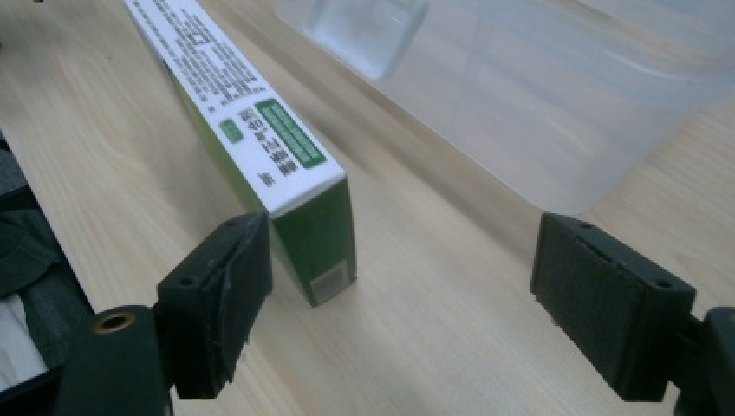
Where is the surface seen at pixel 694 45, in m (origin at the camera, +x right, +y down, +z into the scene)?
(0.271, -0.134, 0.310)

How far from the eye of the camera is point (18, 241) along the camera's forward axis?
0.293m

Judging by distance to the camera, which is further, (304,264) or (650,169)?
(650,169)

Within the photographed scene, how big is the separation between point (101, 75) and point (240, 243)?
0.927 feet

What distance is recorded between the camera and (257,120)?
126 mm

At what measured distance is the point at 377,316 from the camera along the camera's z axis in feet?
0.608

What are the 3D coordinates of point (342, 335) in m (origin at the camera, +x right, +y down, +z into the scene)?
(-0.012, 0.061, 0.180)

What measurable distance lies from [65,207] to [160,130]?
71mm

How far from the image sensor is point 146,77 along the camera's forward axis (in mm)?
278

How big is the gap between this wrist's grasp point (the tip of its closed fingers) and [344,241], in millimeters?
41

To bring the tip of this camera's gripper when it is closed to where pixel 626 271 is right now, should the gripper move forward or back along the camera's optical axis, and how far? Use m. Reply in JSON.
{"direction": "back", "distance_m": 0.043}

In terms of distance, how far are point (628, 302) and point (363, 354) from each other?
0.422 ft

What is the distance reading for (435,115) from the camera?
26.2 cm

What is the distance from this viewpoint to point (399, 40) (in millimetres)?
189

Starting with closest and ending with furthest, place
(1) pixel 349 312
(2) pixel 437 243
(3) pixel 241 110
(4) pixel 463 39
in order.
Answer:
1. (3) pixel 241 110
2. (1) pixel 349 312
3. (2) pixel 437 243
4. (4) pixel 463 39

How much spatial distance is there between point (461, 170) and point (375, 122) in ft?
0.221

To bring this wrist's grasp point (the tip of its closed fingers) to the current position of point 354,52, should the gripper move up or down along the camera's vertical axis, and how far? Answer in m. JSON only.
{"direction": "up", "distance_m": 0.092}

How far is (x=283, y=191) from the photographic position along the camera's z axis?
11.1cm

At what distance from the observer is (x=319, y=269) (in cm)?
15.4

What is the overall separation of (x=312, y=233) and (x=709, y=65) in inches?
14.01

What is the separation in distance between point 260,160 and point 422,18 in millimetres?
120

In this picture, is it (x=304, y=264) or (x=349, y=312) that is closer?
(x=304, y=264)

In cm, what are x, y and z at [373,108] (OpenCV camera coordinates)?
(0.5, -7.0, 26.4)

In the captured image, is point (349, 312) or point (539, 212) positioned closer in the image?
point (349, 312)

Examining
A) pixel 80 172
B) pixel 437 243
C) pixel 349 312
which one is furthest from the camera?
pixel 80 172

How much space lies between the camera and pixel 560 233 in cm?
8.8

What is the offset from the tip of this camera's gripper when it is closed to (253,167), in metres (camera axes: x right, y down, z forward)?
(-0.044, -0.019, 0.003)
